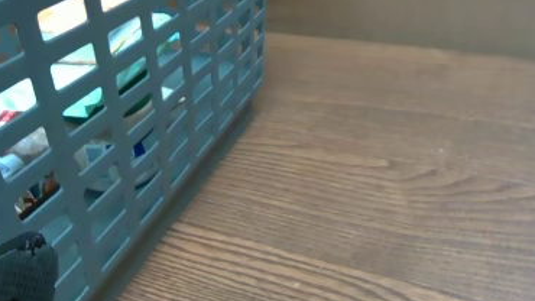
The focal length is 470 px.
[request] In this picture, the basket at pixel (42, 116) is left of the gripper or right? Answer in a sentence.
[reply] The side of the gripper that the basket at pixel (42, 116) is on is the left.
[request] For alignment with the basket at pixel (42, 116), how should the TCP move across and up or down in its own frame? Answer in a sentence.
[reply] To line the gripper up with the basket at pixel (42, 116) in its own frame, it should move 11.0 cm left and 2.7 cm down.
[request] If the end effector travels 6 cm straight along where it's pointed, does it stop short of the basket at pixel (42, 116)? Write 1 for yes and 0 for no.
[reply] 1
